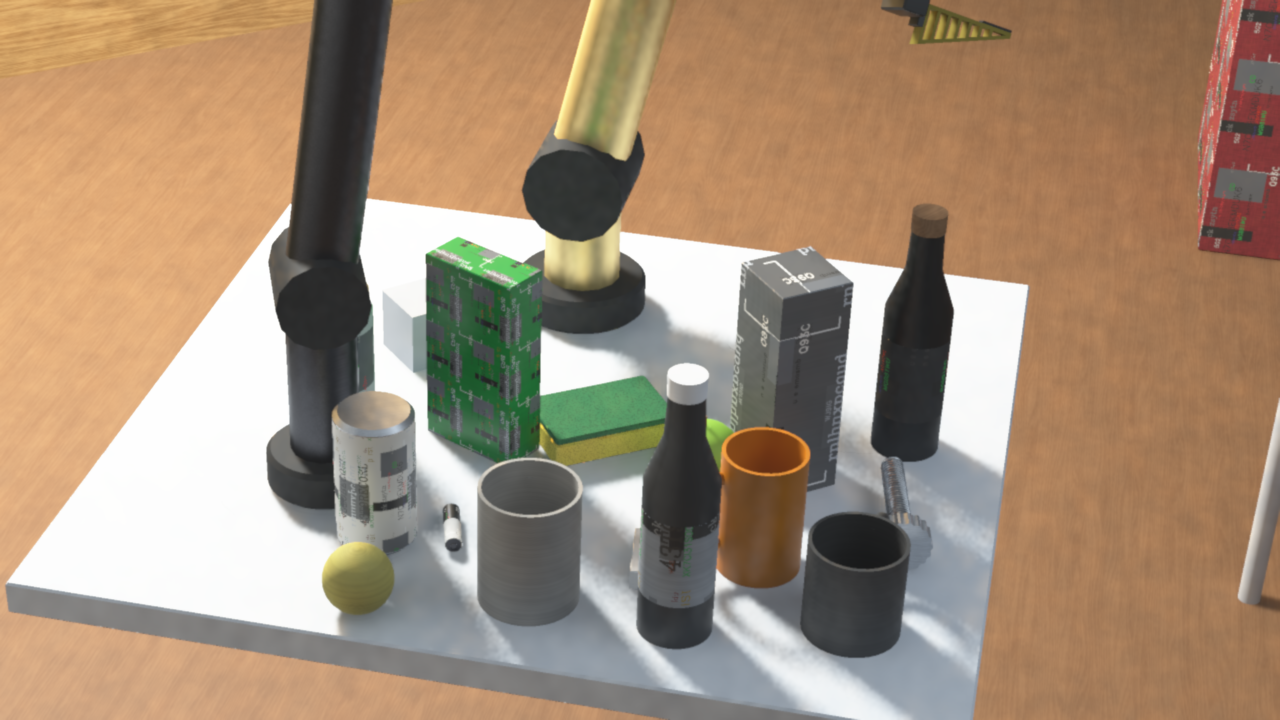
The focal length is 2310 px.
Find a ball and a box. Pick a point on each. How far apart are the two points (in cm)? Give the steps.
Ball: pixel (358, 578), depth ≈ 177.3 cm
Box: pixel (483, 350), depth ≈ 194.9 cm
Offset in the image plane ≈ 19.5 cm
Depth offset = 194.9 − 177.3 = 17.6 cm
Straight-line distance = √(offset in the image plane² + depth offset²) = √(19.5² + 17.6²) = 26.3 cm
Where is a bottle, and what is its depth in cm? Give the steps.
Position in the image: (915, 346)
Opposite edges: (882, 328), (951, 336)
Size in the image = √((951 − 882)² + (336 − 328)²) = 69 px
Actual size ≈ 5.8 cm
Depth = focal length × actual size ÷ size in the image = 2310 × 5.8 ÷ 69 = 194.2 cm
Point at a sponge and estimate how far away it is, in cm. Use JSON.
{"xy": [601, 420], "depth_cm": 200.7}
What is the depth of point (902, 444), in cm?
201.4
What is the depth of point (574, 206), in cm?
212.9
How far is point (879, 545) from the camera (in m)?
1.815
